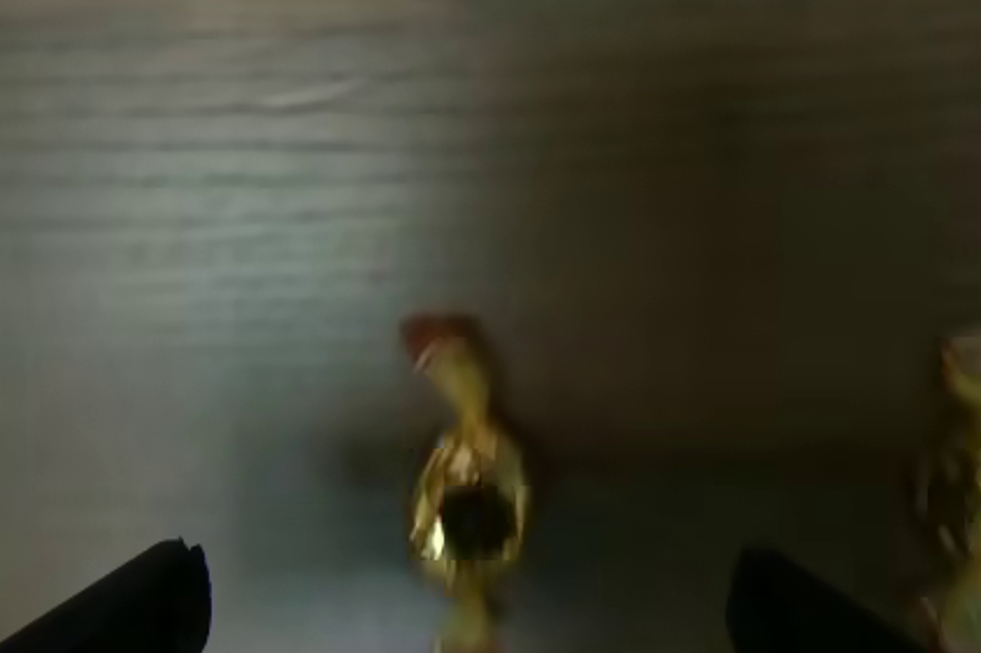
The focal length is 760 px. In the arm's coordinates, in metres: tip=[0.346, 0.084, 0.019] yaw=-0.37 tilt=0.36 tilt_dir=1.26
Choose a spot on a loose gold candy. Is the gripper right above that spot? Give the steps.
Loose gold candy: pixel (470, 500)
Where the gripper would land: (483, 489)
Gap right in the image ≈ -0.002 m
Gap up in the image ≈ -0.002 m
Image right, in the arm's axes = (cos(yaw), sin(yaw)) = (cos(-0.37), sin(-0.37)) = (0.932, -0.362)
Image up, in the arm's axes = (-sin(yaw), cos(yaw)) = (0.362, 0.932)
Move = gap right · image right + gap up · image up = -0.002 · (0.932, -0.362) + (-0.002) · (0.362, 0.932) = (-0.003, -0.001) m
New position = tip + move = (0.346, 0.084) + (-0.003, -0.001) = (0.343, 0.083) m
Length of the move = √((-0.003)² + (-0.001)²) = 0.003 m
Lined up (within 0.02 m)? 0.003 < 0.02, so yes
